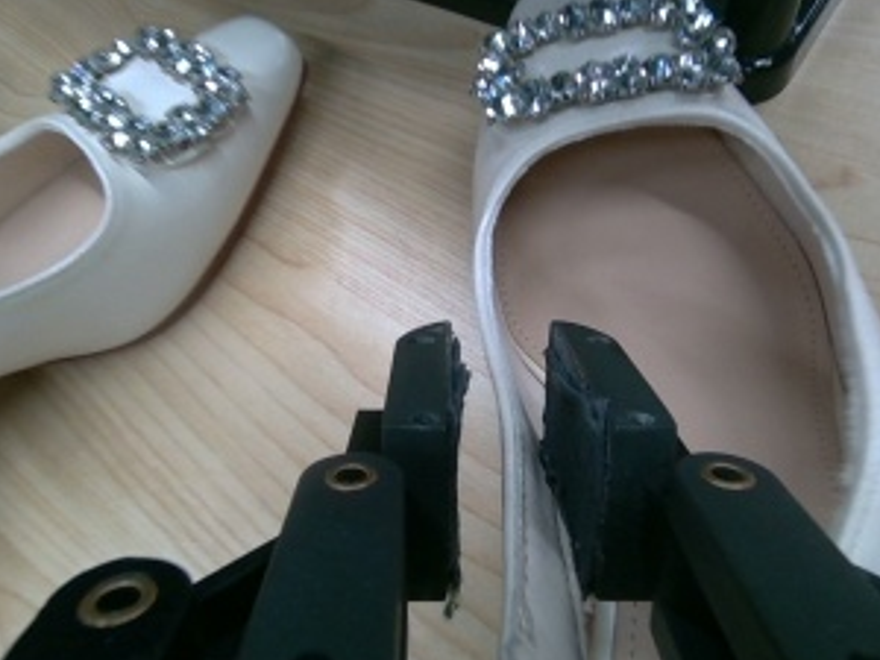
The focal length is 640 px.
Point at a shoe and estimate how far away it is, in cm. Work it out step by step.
Location: (22, 259)
Edges: (7, 135), (121, 343)
Span in pixels = sqrt((121 - 7)^2 + (343 - 135)^2) = 237 px
Real span ≈ 7.2 cm
Distance from the camera = focal length * real span / span in pixels = 640 * 7.2 / 237 = 19.4 cm
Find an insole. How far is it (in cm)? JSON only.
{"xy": [646, 250], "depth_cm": 16.7}
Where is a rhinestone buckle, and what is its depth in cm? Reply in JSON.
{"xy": [165, 142], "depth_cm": 16.8}
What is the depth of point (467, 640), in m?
0.15
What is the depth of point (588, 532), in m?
0.08
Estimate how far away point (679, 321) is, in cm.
16.0
